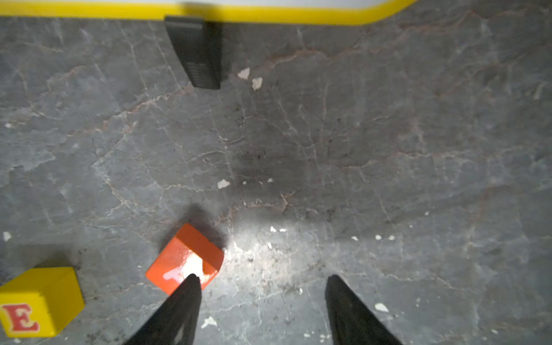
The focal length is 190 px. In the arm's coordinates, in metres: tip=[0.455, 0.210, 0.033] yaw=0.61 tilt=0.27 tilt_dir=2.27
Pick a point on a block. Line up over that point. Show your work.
Block: at (185, 259)
Where the gripper would land: (268, 255)
Offset right in the image: about -0.043 m
Offset up in the image: about 0.006 m (measured in the arm's xy plane; from this camera angle, the point appears below the landing spot)
Image right, in the arm's axes = (cos(yaw), sin(yaw)) = (cos(0.61), sin(0.61)) = (0.820, 0.573)
Image up, in the arm's axes = (-sin(yaw), cos(yaw)) = (-0.573, 0.820)
Move = offset right * image right + offset up * image up = -0.043 * (0.820, 0.573) + 0.006 * (-0.573, 0.820) = (-0.039, -0.020) m
Goal = tip + move = (0.455, 0.210) + (-0.039, -0.020) = (0.416, 0.190) m
Distance to move = sqrt((-0.039)^2 + (-0.020)^2) = 0.044 m
Lined up already (within 0.02 m)? 0.044 >= 0.02, so no
